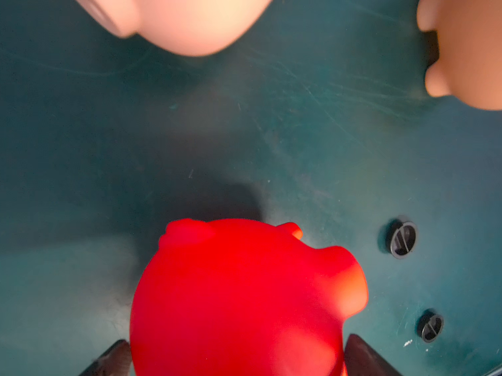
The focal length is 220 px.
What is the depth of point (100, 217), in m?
0.136
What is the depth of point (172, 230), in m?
0.105
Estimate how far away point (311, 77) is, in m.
0.158
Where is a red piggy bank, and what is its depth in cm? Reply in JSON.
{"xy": [245, 301], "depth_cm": 8.5}
